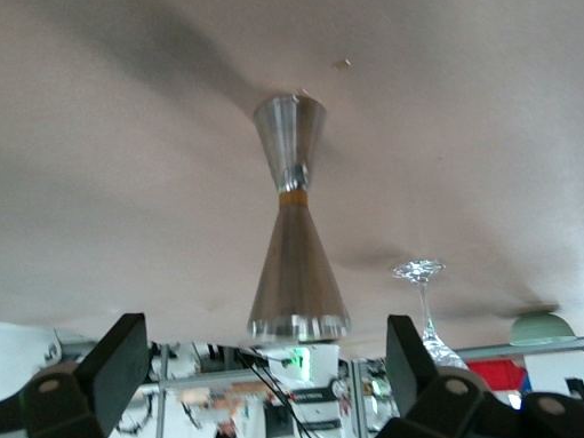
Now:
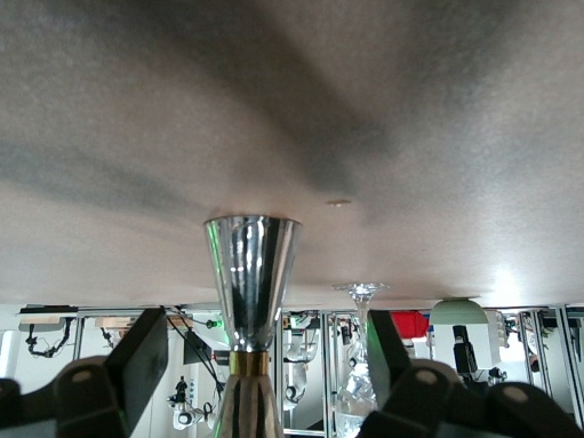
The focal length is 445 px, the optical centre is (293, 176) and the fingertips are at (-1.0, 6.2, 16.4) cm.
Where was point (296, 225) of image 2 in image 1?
[320, 107]
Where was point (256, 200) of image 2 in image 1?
[285, 68]
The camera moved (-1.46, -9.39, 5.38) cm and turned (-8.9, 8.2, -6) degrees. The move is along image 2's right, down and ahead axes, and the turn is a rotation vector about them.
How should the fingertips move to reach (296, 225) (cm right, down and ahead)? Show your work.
Same point in image 1: (320, 107)
Lens distortion: small
Without the rotation = (320, 107) rotated by (8.9, -8.2, 6) degrees = (267, 34)
Disparity in y = 34 − 225 = -191 px
Pixels from centre = 34 − 176 = -142 px
Depth = (focal length × move down − pixels from centre × move ahead) ÷ disparity = (445 × (-9.39) − (-142) × 5.38) ÷ (-191) = (-4178.55 − (-763.96)) ÷ (-191) = -3414.59 ÷ (-191) = 17.9 cm
Right of the camera = (x − centre x) × depth ÷ focal length = (296 − 293) × 17.9 ÷ 445 = 0.1 cm
Down from the camera = (y − centre y) × depth ÷ focal length = (225 − 176) × 17.9 ÷ 445 = 2.0 cm
From the fingertips = (right, down, depth) − fingertips = (0.1, 2.0, 17.9) − (-1.0, 6.2, 16.4) = (1.1, -4.2, 1.5) cm
Between the fingers? no
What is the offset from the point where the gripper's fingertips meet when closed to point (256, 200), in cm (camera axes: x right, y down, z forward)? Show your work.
Same point in image 1: (285, 68)
Lens distortion: small
Without the rotation = (285, 68) rotated by (8.9, -8.2, 6) degrees = (234, -14)
Disparity in y = -14 − 200 = -214 px
Pixels from centre = -14 − 176 = -190 px
Depth = (focal length × move down − pixels from centre × move ahead) ÷ disparity = (445 × (-9.39) − (-190) × 5.38) ÷ (-214) = (-4178.55 − (-1022.2)) ÷ (-214) = -3156.35 ÷ (-214) = 14.7 cm
Right of the camera = (x − centre x) × depth ÷ focal length = (256 − 293) × 14.7 ÷ 445 = -1.2 cm
Down from the camera = (y − centre y) × depth ÷ focal length = (200 − 176) × 14.7 ÷ 445 = 0.8 cm
From the fingertips = (right, down, depth) − fingertips = (-1.2, 0.8, 14.7) − (-1.0, 6.2, 16.4) = (-0.2, -5.4, -1.7) cm
Between the fingers? no
